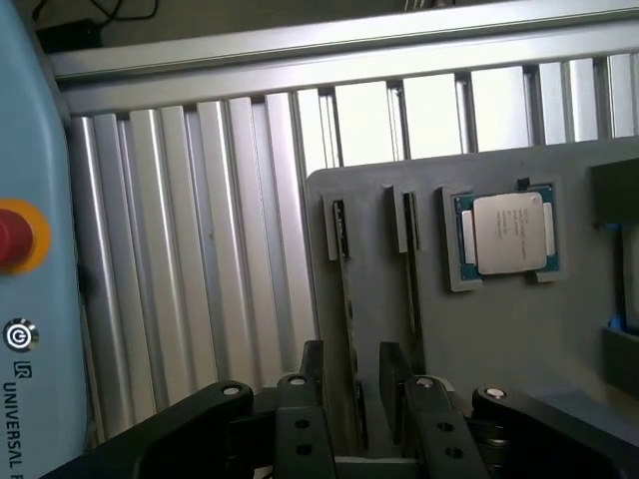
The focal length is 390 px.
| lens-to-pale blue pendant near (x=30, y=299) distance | 7.7 inches |
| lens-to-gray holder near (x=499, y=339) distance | 8.9 inches |
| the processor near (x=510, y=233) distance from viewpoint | 8.3 inches |
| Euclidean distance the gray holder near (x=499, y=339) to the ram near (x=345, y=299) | 3.8 inches |
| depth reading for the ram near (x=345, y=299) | 8.2 inches |
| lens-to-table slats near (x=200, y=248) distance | 9.3 inches |
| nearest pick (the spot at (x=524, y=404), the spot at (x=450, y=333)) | The spot at (x=524, y=404) |
